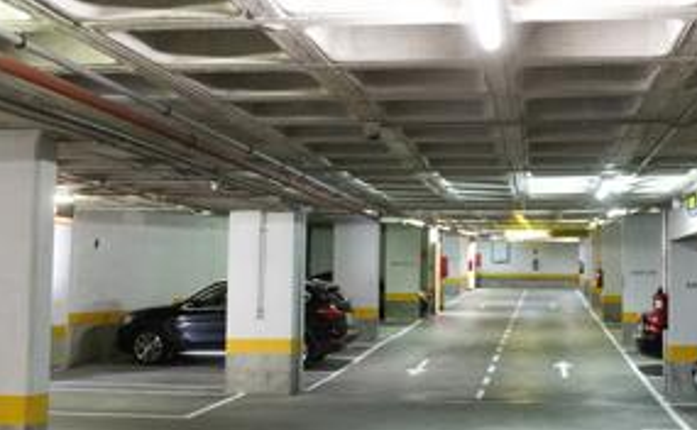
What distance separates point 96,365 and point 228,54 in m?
15.2

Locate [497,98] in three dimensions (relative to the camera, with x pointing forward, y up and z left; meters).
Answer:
(7.50, 0.88, -1.14)

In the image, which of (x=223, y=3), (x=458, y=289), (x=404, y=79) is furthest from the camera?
(x=458, y=289)

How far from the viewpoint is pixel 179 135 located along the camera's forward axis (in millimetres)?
8697

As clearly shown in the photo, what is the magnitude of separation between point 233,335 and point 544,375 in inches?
224

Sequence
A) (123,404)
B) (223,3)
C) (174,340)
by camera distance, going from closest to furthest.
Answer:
(223,3) < (123,404) < (174,340)

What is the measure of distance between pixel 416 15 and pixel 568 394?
11.5 meters

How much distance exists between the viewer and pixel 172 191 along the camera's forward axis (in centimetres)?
1557

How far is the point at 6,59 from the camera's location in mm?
5743

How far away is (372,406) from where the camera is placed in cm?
1443

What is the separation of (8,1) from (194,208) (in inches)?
582

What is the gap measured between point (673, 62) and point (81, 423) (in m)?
9.38

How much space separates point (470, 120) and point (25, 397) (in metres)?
4.36

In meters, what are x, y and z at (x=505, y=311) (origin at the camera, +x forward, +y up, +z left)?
(37.60, -3.65, -5.95)

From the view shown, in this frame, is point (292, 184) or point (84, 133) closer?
point (84, 133)

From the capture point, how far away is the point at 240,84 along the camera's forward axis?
7.27 meters

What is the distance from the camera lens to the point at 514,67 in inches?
251

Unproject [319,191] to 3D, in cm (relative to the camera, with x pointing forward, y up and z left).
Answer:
(1476, 35, 42)

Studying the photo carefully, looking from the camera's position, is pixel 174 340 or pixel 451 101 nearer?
pixel 451 101

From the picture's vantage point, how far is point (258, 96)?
7.52 m

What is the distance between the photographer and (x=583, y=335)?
26.7 meters

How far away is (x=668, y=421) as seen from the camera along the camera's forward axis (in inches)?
513

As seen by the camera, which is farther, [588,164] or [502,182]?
[502,182]
